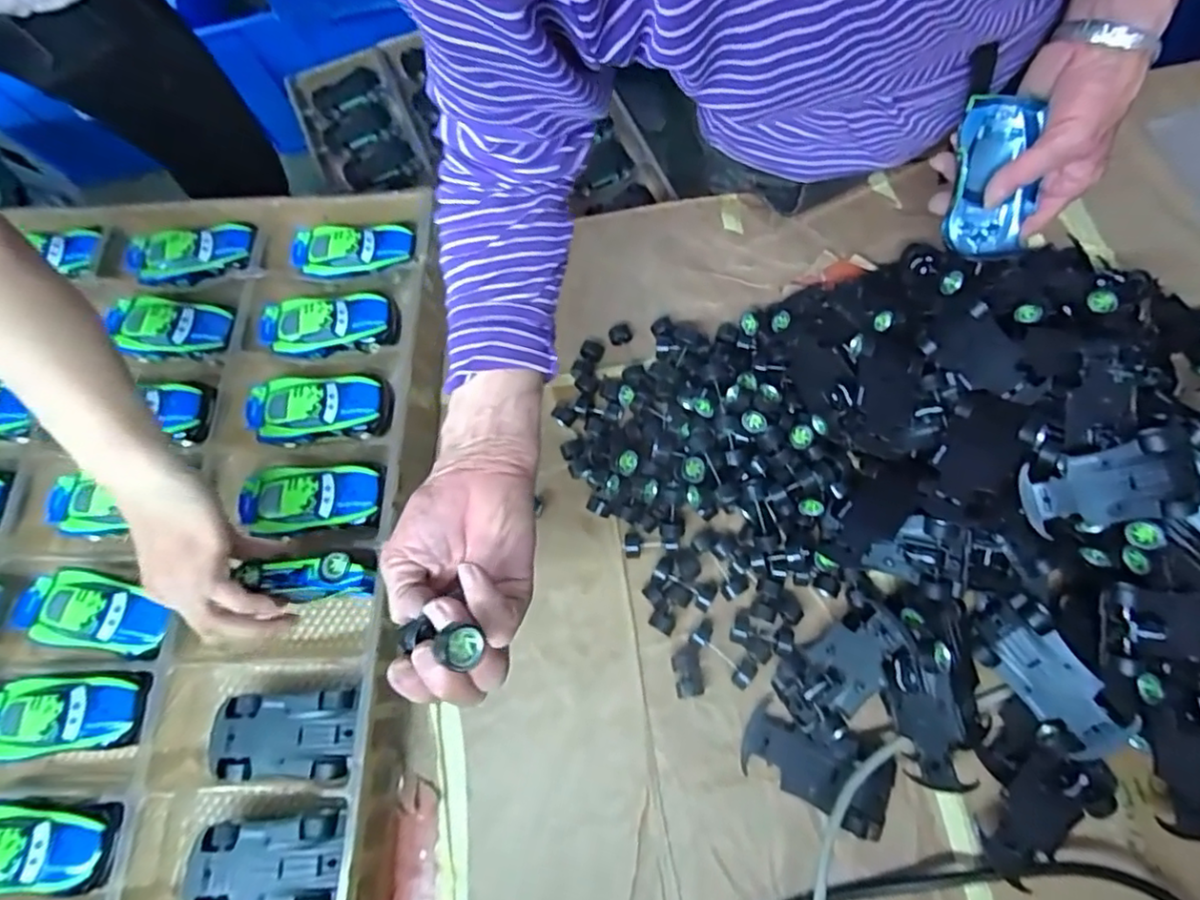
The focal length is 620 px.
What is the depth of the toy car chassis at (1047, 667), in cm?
43.5
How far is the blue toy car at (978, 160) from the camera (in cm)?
43.8
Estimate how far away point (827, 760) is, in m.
0.434
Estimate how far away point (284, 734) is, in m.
0.433
